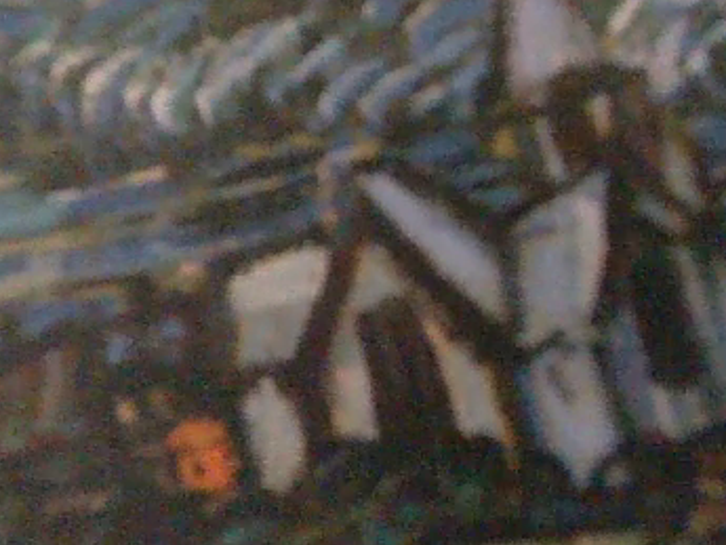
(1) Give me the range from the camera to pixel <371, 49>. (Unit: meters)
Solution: About 0.098 m.
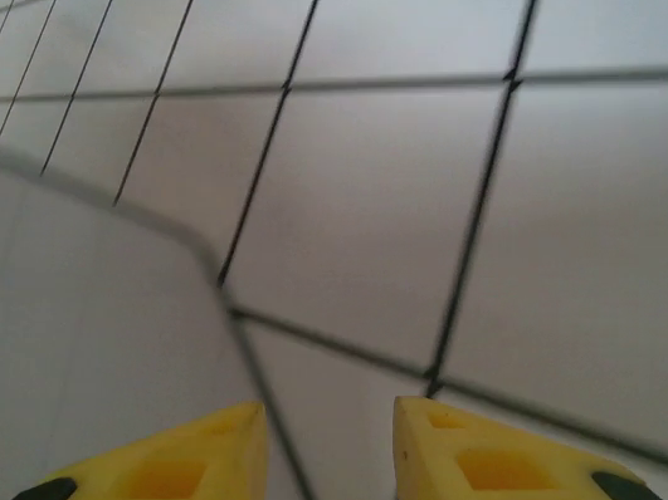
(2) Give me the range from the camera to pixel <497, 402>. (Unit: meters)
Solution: About 0.140 m.
